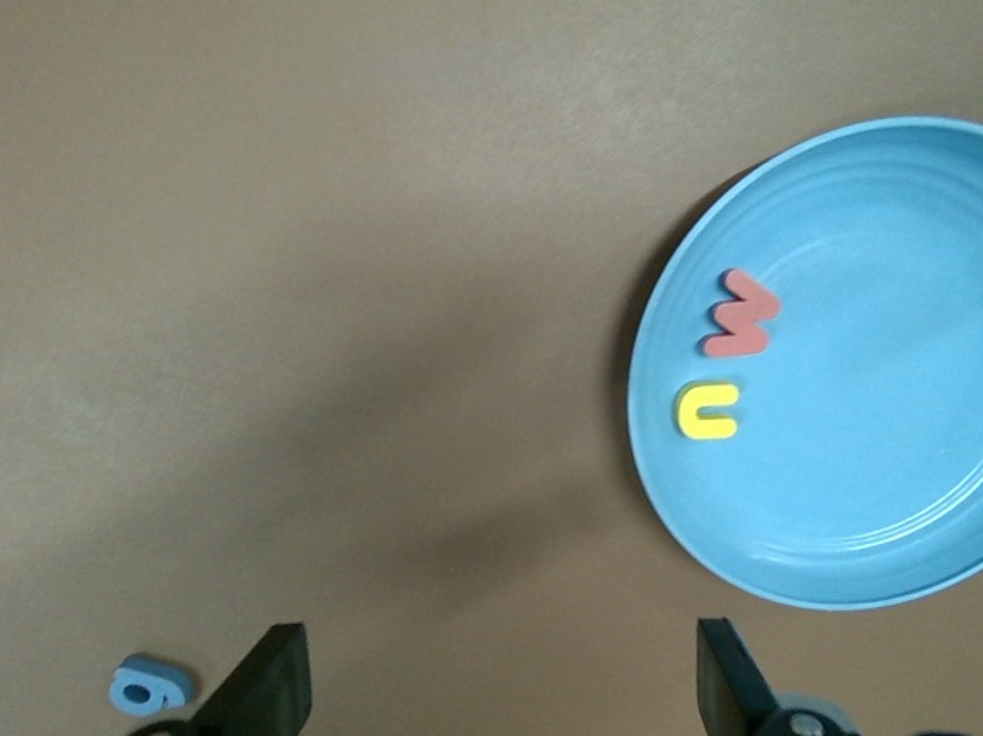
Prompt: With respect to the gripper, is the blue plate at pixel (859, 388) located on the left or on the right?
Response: right

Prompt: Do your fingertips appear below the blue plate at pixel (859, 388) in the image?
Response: yes

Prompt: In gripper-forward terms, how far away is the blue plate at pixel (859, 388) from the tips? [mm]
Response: ~117mm

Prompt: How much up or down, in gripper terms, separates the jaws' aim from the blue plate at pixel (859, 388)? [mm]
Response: 47mm up

